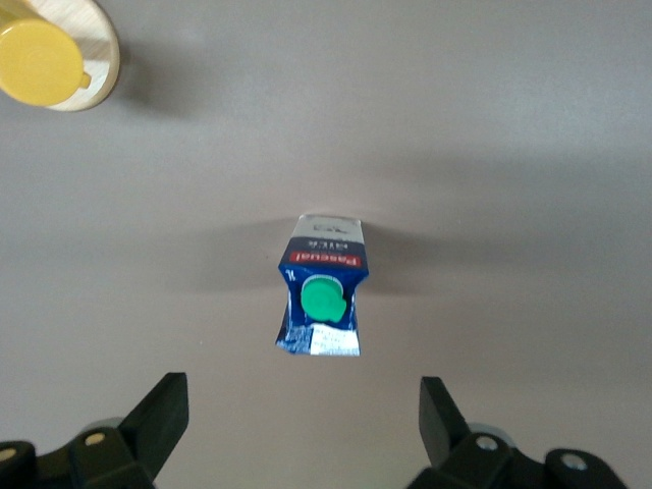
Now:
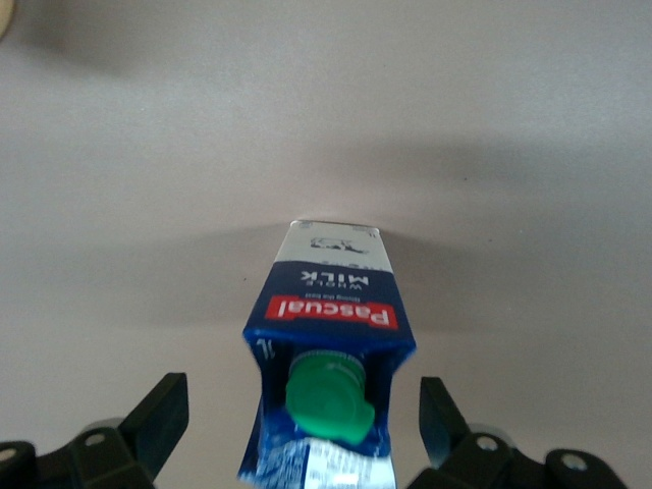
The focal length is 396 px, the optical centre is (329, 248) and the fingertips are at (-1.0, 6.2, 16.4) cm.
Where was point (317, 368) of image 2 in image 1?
[317, 284]
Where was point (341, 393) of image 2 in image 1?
[329, 296]
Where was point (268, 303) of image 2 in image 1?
[290, 254]
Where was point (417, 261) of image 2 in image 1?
[387, 243]
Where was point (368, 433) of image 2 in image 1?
[343, 316]
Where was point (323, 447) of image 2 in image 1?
[320, 329]
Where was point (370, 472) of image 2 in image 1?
[344, 339]
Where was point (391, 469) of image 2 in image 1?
[356, 338]
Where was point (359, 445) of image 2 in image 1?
[338, 323]
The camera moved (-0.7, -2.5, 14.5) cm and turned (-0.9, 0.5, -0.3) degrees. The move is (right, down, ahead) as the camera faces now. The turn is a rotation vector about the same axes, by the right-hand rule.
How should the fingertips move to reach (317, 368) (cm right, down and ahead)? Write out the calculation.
In image 1: (317, 284)
Lens distortion: small
Corrected for the turn = (317, 284) rotated by (0.9, -0.5, 0.3) degrees = (313, 278)
Disparity in y = 278 - 368 = -90 px
Pixels from centre = 278 - 248 = 30 px
Depth = (focal length * move down - pixels from centre * move ahead) / disparity = (396 * (-2.5) - 30 * 14.5) / (-90) = (-990 - 435) / (-90) = -1425 / (-90) = 15.8 cm
Right of the camera = (x - centre x) * depth / focal length = (317 - 329) * 15.8 / 396 = -0.5 cm
Down from the camera = (y - centre y) * depth / focal length = (368 - 248) * 15.8 / 396 = 4.8 cm
From the fingertips = (right, down, depth) - fingertips = (-0.5, 4.8, 15.8) - (-1.0, 6.2, 16.4) = (0.5, -1.4, -0.6) cm
Would closing now pinch that exact spot? maybe
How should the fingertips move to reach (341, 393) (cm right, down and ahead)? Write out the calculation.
In image 1: (329, 296)
Lens distortion: small
Corrected for the turn = (329, 296) rotated by (0.9, -0.5, 0.3) degrees = (325, 290)
Disparity in y = 290 - 393 = -103 px
Pixels from centre = 290 - 248 = 42 px
Depth = (focal length * move down - pixels from centre * move ahead) / disparity = (396 * (-2.5) - 42 * 14.5) / (-103) = (-990 - 609) / (-103) = -1599 / (-103) = 15.5 cm
Right of the camera = (x - centre x) * depth / focal length = (341 - 329) * 15.5 / 396 = 0.5 cm
Down from the camera = (y - centre y) * depth / focal length = (393 - 248) * 15.5 / 396 = 5.7 cm
From the fingertips = (right, down, depth) - fingertips = (0.5, 5.7, 15.5) - (-1.0, 6.2, 16.4) = (1.5, -0.5, -0.9) cm
Would closing now pinch that exact spot? yes
